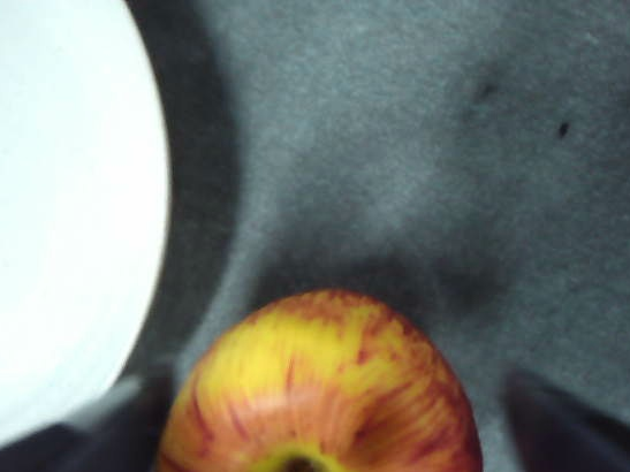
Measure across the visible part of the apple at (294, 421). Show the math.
Actual size ≈ 6.2 cm
Edges: (167, 421), (473, 421)
Size in pixels = 473 - 167 = 306 px
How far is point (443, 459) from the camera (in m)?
0.095
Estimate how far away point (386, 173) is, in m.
0.157
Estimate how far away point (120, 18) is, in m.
0.136
